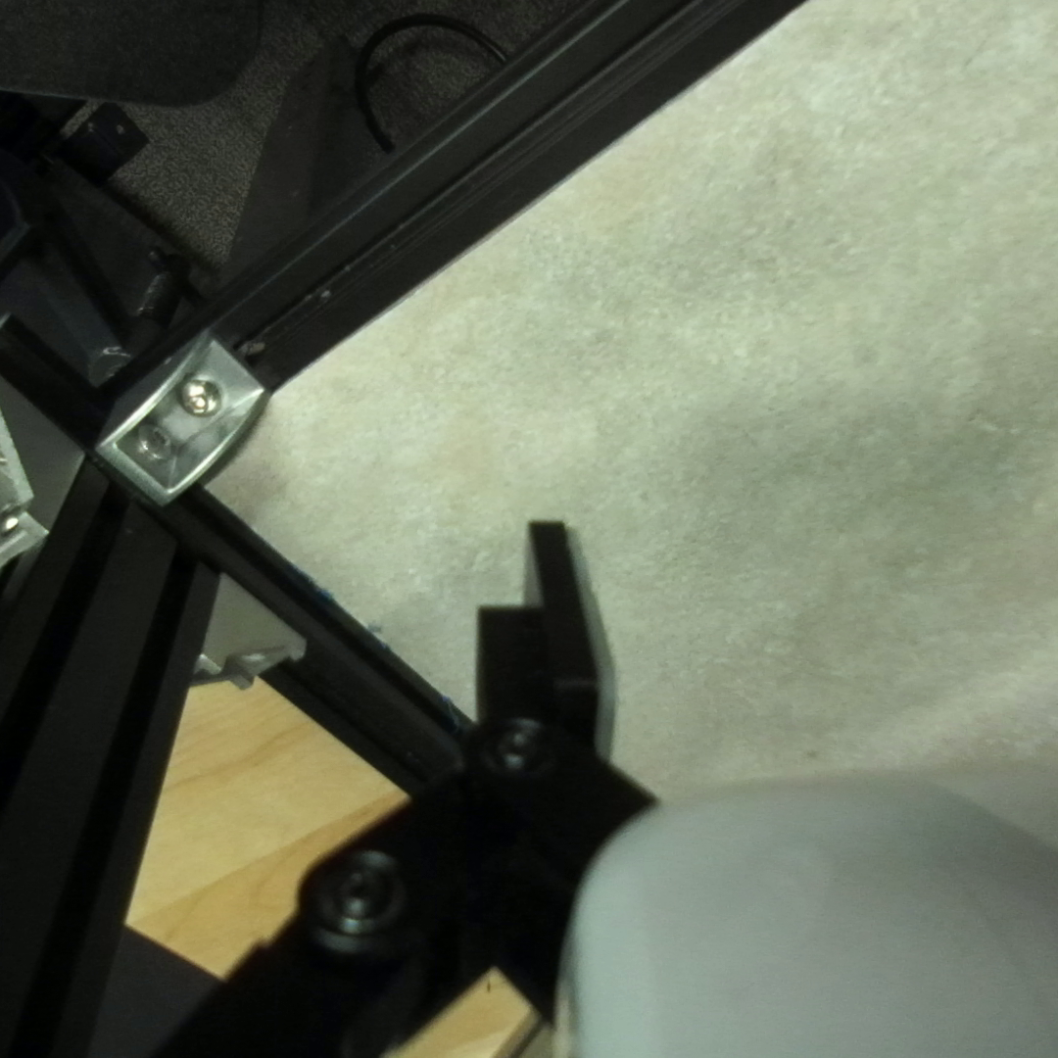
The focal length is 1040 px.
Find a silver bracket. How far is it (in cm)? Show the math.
Position in the image: (183, 416)
Endpoints: (124, 475), (237, 361)
Span in the image = sqrt((237 - 124)**2 + (475 - 361)**2) = 161 px
Physical span ~ 3.4 cm
Distance from the camera = focal length * physical span / span in the image = 1040 * 3.4 / 161 = 22.0 cm
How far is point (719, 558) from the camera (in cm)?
26.2
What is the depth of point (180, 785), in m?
0.317
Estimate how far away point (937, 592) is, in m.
0.270
